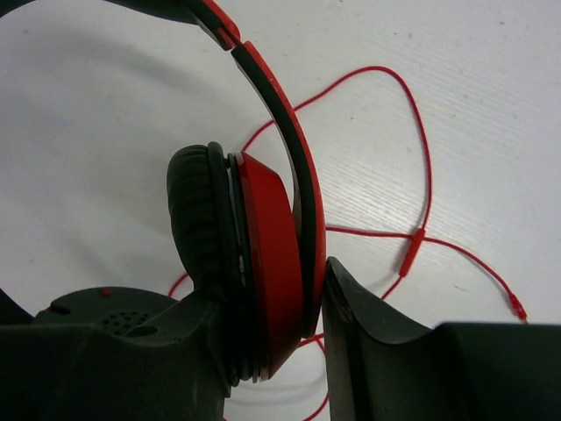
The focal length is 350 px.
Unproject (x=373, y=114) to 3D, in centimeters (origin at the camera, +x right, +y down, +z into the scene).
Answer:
(7.3, -8.0, 28.0)

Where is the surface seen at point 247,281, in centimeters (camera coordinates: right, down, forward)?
(-1.1, 2.0, 10.2)

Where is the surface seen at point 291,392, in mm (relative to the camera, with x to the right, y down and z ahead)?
(6, 155, 296)

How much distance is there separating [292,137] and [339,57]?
19.7cm

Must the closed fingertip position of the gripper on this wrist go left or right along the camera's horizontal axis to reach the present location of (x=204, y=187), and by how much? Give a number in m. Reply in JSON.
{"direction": "left", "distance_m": 0.024}

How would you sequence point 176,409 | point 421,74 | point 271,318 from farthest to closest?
1. point 421,74
2. point 271,318
3. point 176,409

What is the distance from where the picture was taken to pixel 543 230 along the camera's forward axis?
0.932 feet

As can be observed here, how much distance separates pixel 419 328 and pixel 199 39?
281 millimetres

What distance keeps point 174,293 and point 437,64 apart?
0.288 metres

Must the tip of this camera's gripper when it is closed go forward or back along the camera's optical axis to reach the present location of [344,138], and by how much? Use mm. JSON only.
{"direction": "forward", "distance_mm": 133}

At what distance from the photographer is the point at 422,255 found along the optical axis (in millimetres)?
287

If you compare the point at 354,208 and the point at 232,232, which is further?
the point at 354,208

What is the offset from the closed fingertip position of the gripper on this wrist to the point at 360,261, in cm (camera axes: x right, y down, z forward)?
(6.5, 1.8, 13.9)

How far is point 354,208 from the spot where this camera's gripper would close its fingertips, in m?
0.152

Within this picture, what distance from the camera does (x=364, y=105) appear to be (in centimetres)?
28.0

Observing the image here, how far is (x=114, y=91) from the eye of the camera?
282mm

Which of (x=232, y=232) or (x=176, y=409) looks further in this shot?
(x=232, y=232)

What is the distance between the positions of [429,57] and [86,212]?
311 mm

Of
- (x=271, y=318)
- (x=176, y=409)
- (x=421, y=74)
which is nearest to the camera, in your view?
(x=176, y=409)

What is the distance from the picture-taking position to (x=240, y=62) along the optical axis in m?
0.111

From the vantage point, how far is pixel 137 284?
293mm

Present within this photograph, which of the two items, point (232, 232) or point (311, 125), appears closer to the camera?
point (232, 232)

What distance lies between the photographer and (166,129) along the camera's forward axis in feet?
0.930

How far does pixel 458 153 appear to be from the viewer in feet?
0.923

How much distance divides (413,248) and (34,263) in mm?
321

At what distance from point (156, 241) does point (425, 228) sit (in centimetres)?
22.5

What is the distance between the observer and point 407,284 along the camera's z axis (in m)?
0.289
